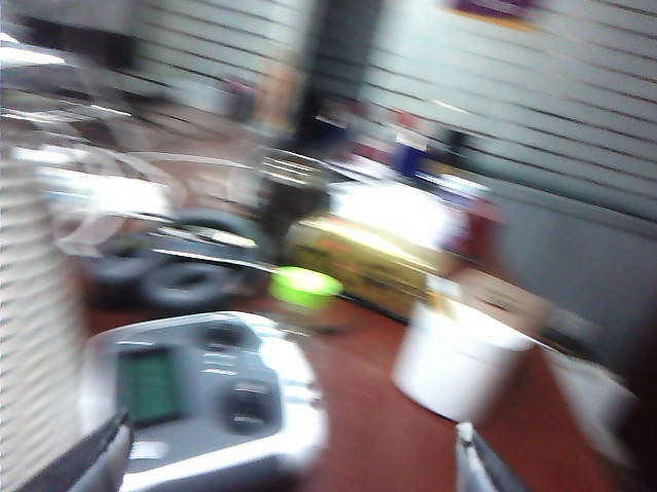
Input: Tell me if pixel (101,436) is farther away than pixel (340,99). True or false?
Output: false
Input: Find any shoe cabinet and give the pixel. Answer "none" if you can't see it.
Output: none
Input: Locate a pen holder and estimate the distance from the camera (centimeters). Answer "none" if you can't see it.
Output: (458,358), 43.3 centimeters
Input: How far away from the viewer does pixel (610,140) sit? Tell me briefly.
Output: The distance from the camera to pixel (610,140) is 156.4 centimeters.
